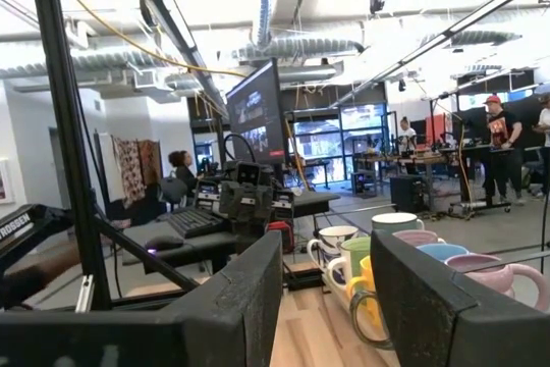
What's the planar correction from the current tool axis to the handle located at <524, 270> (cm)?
It's 27.5 centimeters right and 19.2 centimeters down.
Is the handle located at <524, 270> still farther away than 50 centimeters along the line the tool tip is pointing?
No.
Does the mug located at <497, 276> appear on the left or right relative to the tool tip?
My answer: right.
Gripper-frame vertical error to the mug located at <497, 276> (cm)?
Shift 19.7 centimeters down.
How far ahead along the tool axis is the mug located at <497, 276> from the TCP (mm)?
Estimated 250 millimeters.
